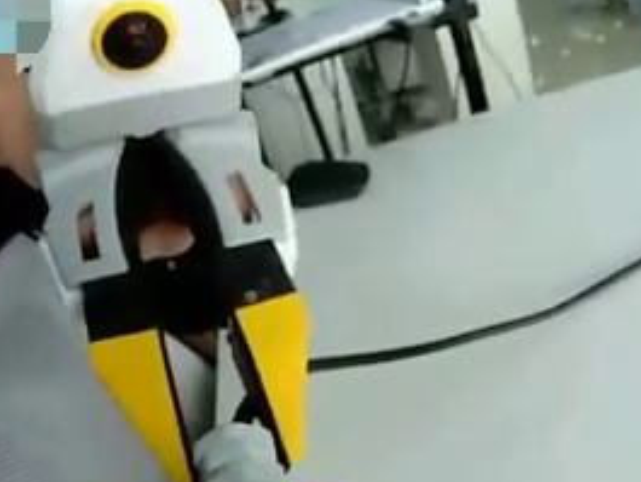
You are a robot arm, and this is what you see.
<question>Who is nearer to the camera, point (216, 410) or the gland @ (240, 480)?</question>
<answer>the gland @ (240, 480)</answer>
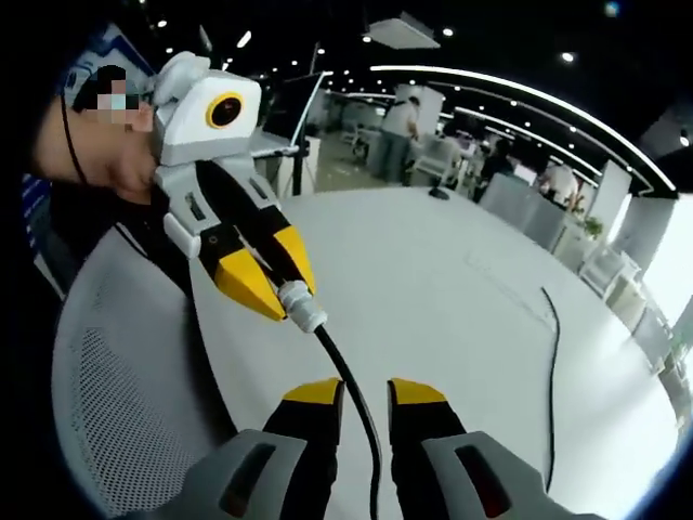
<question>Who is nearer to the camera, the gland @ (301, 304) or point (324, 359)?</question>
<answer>the gland @ (301, 304)</answer>
